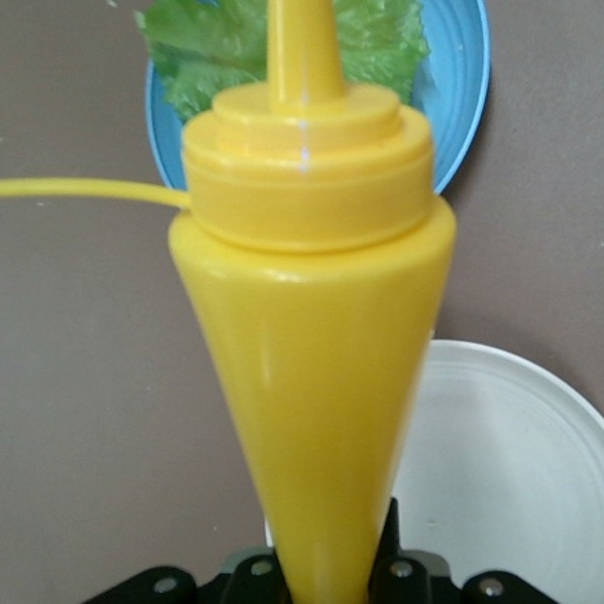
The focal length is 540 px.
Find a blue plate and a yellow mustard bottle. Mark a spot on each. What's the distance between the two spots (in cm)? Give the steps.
Blue plate: pixel (452, 82), depth ≈ 28.5 cm
Yellow mustard bottle: pixel (313, 238), depth ≈ 7.6 cm
Gap across the image ≈ 13.0 cm
Depth gap = 28.5 - 7.6 = 20.9 cm
Total distance = √(gap across the image² + depth gap²) = √(13.0² + 20.9²) = 24.6 cm
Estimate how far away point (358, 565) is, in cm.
11.1
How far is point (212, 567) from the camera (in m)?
0.35
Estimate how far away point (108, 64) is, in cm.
35.3
